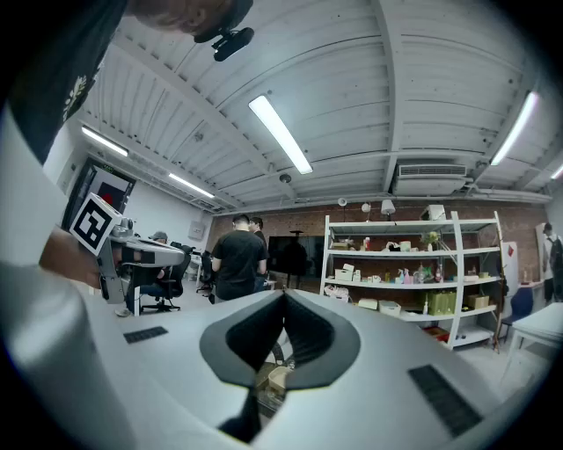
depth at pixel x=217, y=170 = 2.642m.
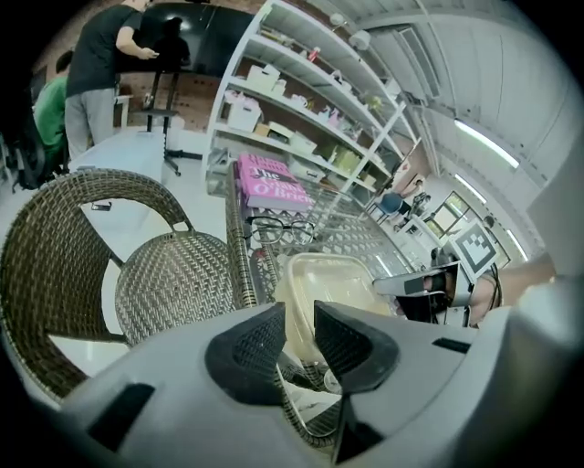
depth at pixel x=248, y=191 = 0.247m.
